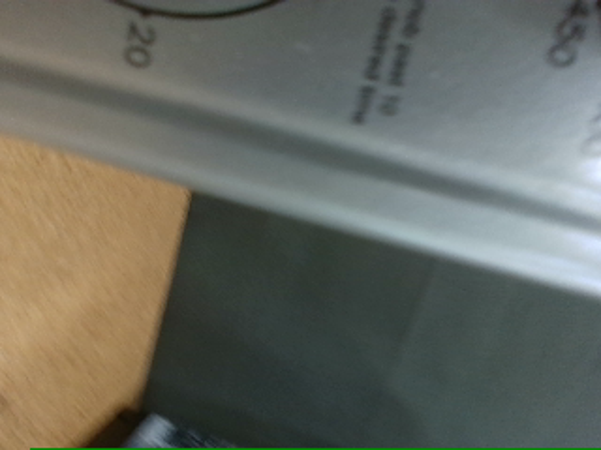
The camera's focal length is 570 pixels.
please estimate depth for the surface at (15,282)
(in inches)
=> I'd estimate 10.1 inches.
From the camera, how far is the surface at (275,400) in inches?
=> Its depth is about 18.4 inches.
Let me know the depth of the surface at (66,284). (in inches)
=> Estimated at 11.9 inches.
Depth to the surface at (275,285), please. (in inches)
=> Somewhere near 17.4 inches.
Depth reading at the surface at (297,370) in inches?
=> I'd estimate 17.9 inches.
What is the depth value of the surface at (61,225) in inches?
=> It's roughly 10.9 inches from the lens.
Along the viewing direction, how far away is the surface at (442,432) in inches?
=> The camera is 17.4 inches from the surface at (442,432).
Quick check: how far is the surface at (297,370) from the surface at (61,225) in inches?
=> Roughly 9.4 inches.
